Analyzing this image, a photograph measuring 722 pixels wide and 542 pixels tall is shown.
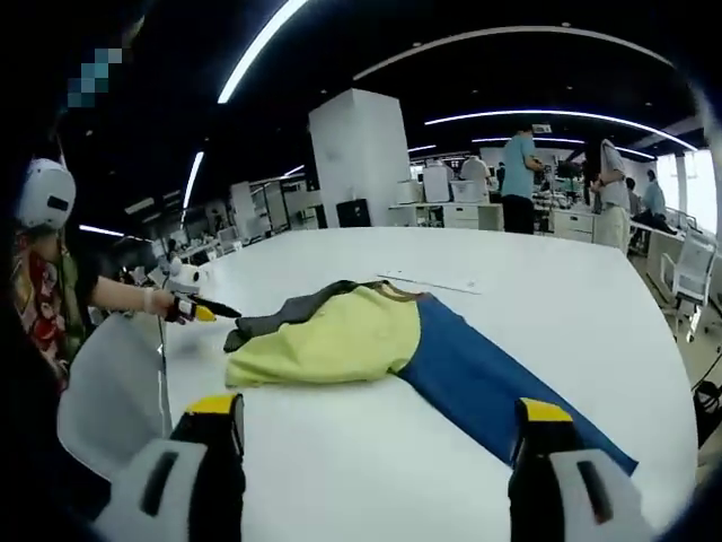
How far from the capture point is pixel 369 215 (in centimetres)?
285.9

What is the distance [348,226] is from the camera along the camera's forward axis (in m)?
2.92

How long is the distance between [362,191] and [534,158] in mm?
2036

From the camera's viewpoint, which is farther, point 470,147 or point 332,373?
point 470,147

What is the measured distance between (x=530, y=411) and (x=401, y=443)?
6.35 inches

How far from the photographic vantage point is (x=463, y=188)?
2.13m

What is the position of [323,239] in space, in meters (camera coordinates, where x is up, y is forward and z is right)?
(0.274, 1.301, -0.290)

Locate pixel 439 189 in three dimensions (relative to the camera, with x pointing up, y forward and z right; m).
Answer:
(1.061, 2.320, 0.689)

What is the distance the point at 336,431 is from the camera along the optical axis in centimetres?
22.0

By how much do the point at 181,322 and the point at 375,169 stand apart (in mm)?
2879

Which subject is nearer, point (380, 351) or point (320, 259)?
point (380, 351)

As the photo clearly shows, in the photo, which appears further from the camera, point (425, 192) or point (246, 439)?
point (425, 192)

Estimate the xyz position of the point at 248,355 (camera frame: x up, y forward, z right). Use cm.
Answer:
(-10.0, 31.4, -19.0)

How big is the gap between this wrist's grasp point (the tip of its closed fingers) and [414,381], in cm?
16.3

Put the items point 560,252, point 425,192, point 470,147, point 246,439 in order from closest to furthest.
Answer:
point 246,439 < point 560,252 < point 425,192 < point 470,147

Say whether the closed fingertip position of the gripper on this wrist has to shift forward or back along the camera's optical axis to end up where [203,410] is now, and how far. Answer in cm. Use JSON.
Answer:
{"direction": "back", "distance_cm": 5.3}

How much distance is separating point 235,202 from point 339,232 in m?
4.98

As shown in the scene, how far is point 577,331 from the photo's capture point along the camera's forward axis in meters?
0.28

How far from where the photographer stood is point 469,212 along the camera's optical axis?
2113mm

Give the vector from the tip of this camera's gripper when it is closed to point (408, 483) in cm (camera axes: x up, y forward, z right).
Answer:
(-11.5, 2.7, 1.9)

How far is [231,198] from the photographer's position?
479.3cm

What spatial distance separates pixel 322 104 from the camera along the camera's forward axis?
2636mm

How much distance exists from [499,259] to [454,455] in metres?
0.58

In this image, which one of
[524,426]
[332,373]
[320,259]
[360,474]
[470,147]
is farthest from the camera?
[470,147]

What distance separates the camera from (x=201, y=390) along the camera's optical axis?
286mm

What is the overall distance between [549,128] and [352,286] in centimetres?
618.9

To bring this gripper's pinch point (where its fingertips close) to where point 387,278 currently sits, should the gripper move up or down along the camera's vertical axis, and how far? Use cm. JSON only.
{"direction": "up", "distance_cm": 8.2}
